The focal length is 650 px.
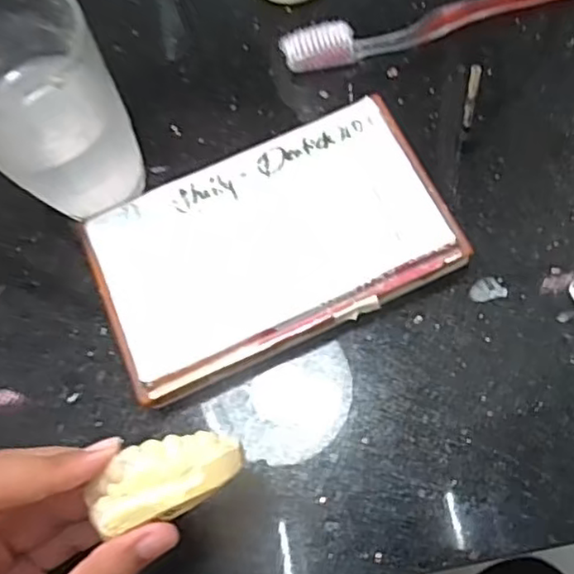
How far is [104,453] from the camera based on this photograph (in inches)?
8.65

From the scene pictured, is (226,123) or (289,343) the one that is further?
(226,123)

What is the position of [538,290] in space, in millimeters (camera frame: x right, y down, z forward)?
(113, 1, 279)

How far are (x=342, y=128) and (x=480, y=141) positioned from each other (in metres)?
0.070

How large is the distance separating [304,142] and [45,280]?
5.40 inches

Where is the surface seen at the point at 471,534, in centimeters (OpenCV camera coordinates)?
(7.2, 9.7, 24.4)

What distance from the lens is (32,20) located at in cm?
28.4

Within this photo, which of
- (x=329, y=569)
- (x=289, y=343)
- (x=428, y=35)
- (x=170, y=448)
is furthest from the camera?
(x=428, y=35)

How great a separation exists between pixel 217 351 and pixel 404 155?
0.400ft

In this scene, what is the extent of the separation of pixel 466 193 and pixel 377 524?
156 millimetres

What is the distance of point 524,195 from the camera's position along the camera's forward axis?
0.981ft

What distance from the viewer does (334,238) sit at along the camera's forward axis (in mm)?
285

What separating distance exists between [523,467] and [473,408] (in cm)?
3.1

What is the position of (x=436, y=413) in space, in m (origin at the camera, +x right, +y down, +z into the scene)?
(0.063, 0.053, 0.265)

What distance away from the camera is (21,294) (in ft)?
1.039

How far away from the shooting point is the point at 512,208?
29.7cm

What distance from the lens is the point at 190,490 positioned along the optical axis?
0.219 metres

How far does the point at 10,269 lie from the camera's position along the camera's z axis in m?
0.324

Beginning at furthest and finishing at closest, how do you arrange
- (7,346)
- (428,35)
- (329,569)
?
(428,35) > (7,346) > (329,569)

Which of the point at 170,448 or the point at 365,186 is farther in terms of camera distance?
the point at 365,186

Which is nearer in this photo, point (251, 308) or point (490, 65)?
point (251, 308)

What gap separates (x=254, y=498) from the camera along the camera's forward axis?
264mm

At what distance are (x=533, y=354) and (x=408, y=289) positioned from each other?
0.061 metres
